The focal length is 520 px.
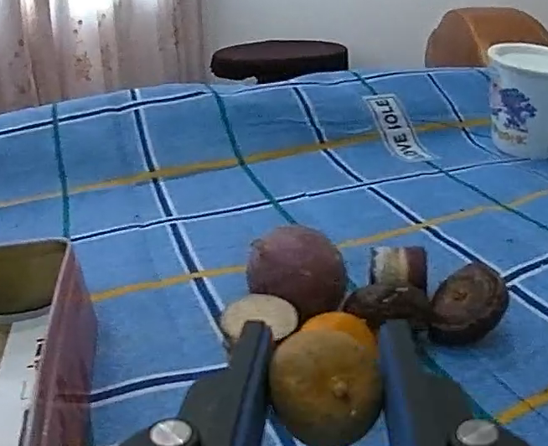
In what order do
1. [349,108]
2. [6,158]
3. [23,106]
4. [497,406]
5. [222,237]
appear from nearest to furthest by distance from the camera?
1. [497,406]
2. [222,237]
3. [6,158]
4. [349,108]
5. [23,106]

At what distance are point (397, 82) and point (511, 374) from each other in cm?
36.8

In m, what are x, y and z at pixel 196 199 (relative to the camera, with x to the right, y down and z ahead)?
(-0.059, -0.017, 0.388)

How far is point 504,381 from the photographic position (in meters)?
0.204

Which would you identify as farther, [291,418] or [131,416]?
[131,416]

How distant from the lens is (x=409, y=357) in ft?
0.327

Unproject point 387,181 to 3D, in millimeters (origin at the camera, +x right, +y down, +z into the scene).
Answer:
(91, -33, 404)

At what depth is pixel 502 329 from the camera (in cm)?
23.5

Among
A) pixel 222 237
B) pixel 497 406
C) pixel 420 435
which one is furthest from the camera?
pixel 222 237

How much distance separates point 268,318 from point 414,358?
12.3 centimetres

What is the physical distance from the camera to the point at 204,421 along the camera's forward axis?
0.279 ft

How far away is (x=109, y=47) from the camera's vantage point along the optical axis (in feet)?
5.839

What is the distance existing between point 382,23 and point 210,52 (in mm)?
894

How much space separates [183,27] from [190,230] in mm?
2211

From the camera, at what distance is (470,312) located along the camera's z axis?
222 mm

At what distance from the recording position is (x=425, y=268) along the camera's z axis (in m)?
0.244

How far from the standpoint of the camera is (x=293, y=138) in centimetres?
45.7

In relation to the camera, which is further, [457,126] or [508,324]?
[457,126]

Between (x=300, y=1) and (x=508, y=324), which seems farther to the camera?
(x=300, y=1)

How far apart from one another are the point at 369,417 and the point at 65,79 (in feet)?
5.540

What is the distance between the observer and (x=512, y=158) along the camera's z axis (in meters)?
0.448

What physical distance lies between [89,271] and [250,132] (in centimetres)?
20.6

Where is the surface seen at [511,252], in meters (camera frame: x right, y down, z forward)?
(0.145, 0.019, 0.290)
